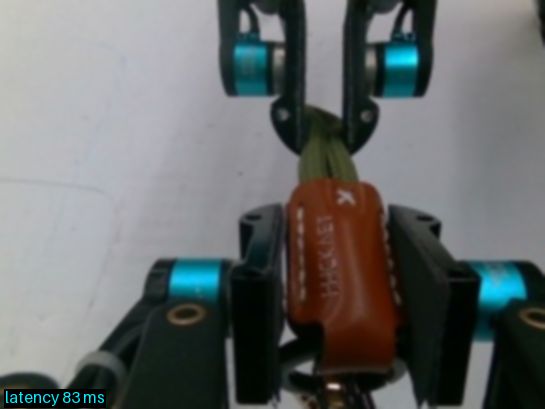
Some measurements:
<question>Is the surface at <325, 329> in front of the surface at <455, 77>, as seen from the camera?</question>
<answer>yes</answer>
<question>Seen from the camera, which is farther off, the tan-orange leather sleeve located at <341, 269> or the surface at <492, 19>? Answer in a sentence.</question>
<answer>The surface at <492, 19> is deeper.</answer>
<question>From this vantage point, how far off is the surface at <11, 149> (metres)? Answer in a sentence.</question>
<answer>It's about 0.300 m away.</answer>
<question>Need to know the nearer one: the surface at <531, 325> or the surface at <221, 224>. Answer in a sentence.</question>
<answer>Pretty sure it's the surface at <531, 325>.</answer>
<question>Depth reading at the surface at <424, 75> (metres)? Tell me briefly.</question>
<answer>0.122 m or so.</answer>
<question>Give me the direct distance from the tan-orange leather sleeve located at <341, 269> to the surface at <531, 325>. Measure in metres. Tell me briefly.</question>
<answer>About 0.033 m apart.</answer>
